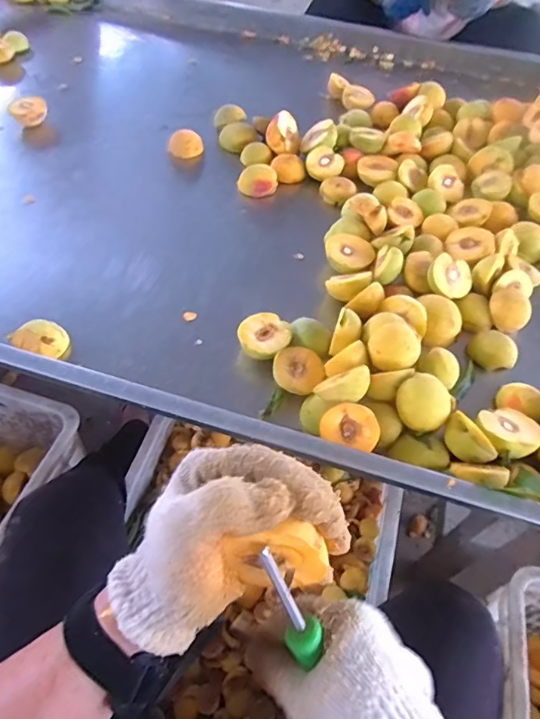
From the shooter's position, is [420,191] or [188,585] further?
[420,191]

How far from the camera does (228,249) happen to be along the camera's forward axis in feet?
2.364

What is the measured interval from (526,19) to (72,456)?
1368 mm

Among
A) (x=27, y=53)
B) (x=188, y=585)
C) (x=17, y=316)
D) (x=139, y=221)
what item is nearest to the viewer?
(x=188, y=585)

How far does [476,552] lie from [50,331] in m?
0.603

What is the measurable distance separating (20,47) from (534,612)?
138.6 centimetres

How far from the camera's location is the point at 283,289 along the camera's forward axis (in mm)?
703

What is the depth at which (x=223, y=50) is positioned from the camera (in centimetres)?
112.7

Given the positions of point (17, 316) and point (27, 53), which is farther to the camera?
point (27, 53)

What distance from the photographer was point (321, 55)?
112.6cm

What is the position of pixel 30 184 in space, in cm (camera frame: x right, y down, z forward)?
(-38.8, -28.4, 79.1)

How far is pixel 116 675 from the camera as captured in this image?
0.271 metres

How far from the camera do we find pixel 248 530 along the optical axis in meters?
0.253

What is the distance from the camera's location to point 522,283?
667 mm

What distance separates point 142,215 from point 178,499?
1.953ft

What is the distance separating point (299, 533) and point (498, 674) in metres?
0.338

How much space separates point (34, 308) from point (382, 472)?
0.480 meters

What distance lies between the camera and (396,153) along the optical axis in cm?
83.8

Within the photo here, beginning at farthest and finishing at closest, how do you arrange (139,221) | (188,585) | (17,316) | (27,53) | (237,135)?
(27,53) > (237,135) > (139,221) > (17,316) > (188,585)

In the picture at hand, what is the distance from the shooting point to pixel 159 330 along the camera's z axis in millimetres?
629

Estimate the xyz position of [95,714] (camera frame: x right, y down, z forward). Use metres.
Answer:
(-0.097, 0.197, 0.270)

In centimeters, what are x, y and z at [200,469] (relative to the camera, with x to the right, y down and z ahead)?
(-4.0, 6.4, 28.1)

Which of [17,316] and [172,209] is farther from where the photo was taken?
[172,209]
